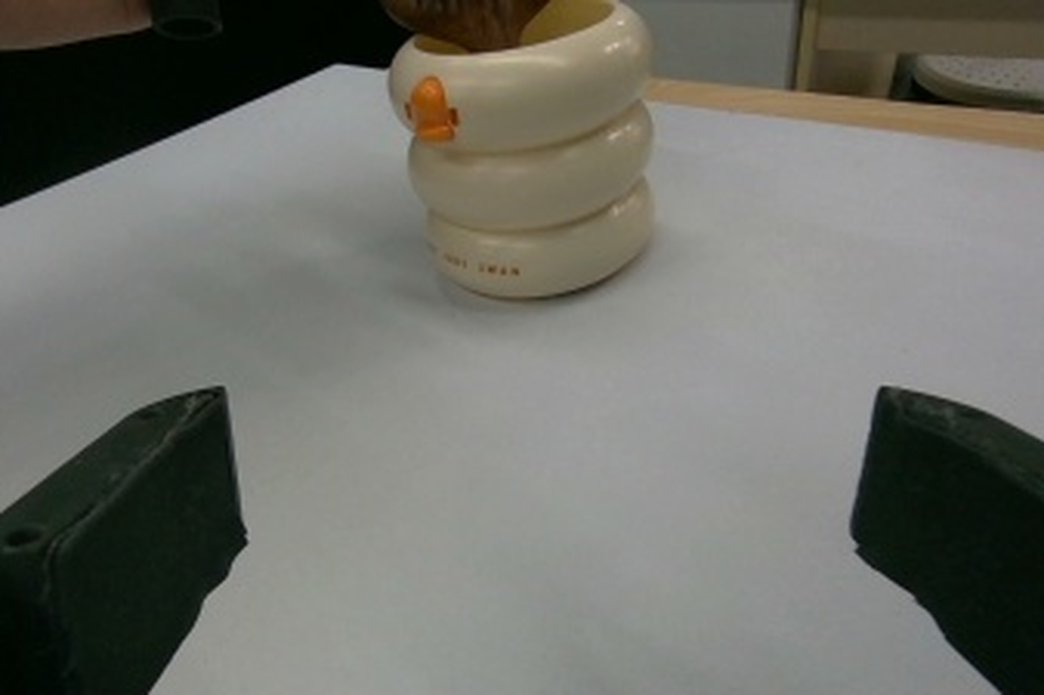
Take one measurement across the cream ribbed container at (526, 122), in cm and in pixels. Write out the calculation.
True size ≈ 9.3 cm
Edges: (515, 49), (575, 289)
Size in the image = √((575 − 515)² + (289 − 49)²) = 247 px
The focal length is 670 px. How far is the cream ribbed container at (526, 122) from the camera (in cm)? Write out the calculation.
Depth = focal length × true size ÷ size in the image = 670 × 9.3 ÷ 247 = 25.2 cm
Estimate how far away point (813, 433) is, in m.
0.206
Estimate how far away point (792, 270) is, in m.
0.273
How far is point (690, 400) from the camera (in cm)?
22.6
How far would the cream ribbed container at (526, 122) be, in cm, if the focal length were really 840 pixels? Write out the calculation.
Depth = focal length × true size ÷ size in the image = 840 × 9.3 ÷ 247 = 31.6 cm
